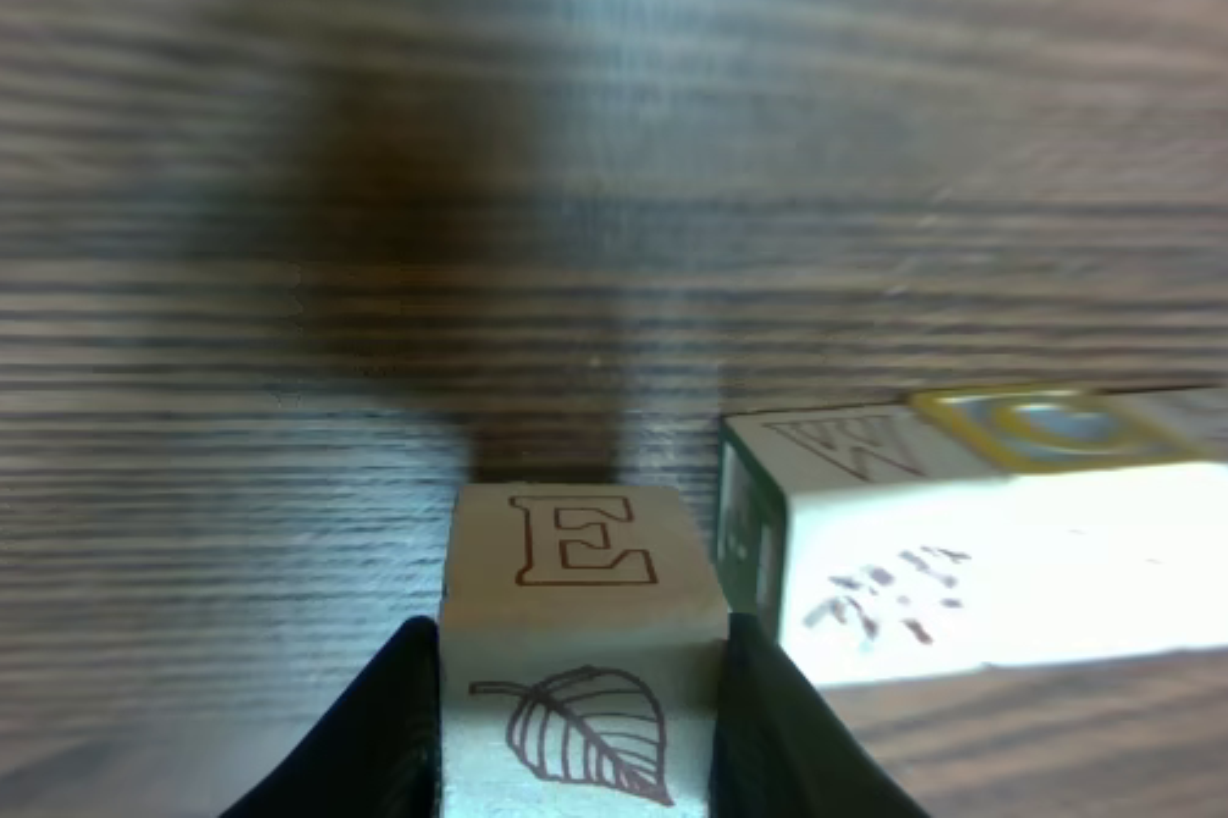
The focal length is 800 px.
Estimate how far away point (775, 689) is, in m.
0.07
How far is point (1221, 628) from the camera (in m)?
0.11
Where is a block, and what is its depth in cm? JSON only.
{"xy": [587, 611], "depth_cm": 8.4}
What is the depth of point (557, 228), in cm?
11.1
